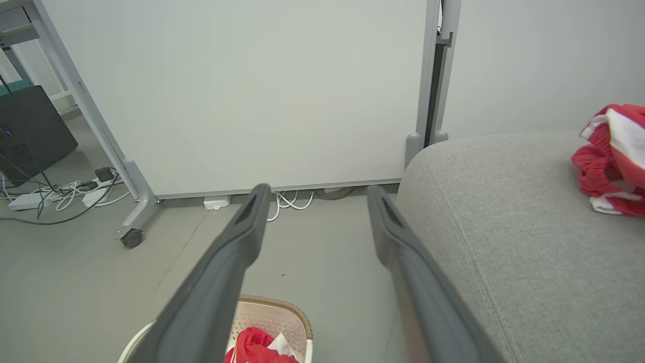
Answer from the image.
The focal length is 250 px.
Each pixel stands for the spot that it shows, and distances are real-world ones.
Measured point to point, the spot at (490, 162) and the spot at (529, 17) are 0.460 m apart.
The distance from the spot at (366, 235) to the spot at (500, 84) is 0.551 m.
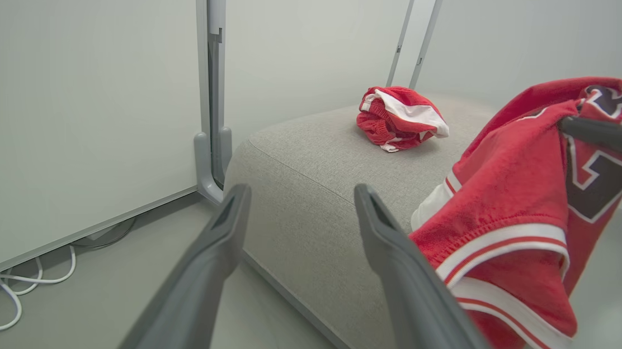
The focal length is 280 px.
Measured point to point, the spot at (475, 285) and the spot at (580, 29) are 1.327 m apart.
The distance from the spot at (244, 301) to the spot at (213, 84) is 0.538 m.
